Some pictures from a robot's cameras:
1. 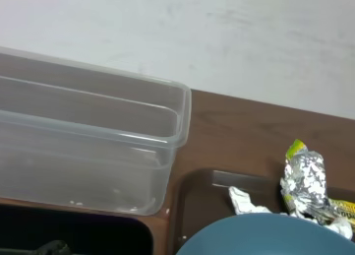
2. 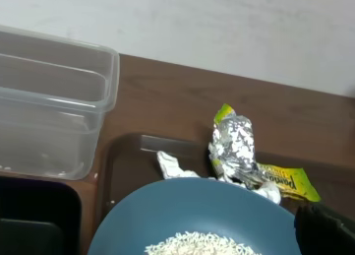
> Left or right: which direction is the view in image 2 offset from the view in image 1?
Right
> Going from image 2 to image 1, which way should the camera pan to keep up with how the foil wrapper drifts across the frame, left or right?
Right
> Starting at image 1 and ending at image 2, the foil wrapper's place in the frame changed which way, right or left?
Left
